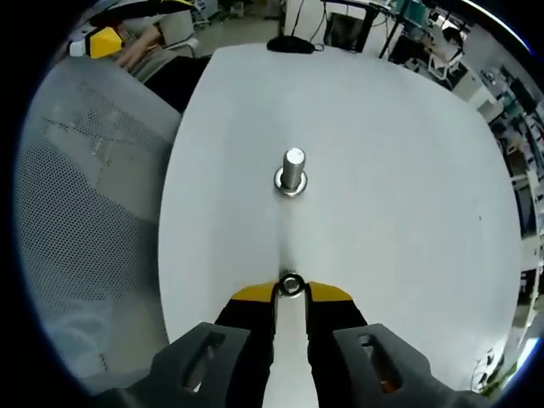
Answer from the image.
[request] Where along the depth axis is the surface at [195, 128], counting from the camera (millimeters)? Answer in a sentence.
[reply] From where the picture was taken, the surface at [195, 128] is about 237 mm away.
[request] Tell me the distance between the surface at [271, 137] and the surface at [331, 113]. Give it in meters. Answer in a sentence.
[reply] As the crow flies, the surface at [271, 137] to the surface at [331, 113] is 0.109 m.
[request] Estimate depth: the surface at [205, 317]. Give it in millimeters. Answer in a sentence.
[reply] The surface at [205, 317] lies at roughly 166 mm from the camera.
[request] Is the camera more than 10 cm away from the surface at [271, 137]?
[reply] Yes.
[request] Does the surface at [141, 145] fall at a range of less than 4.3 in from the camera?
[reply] No.
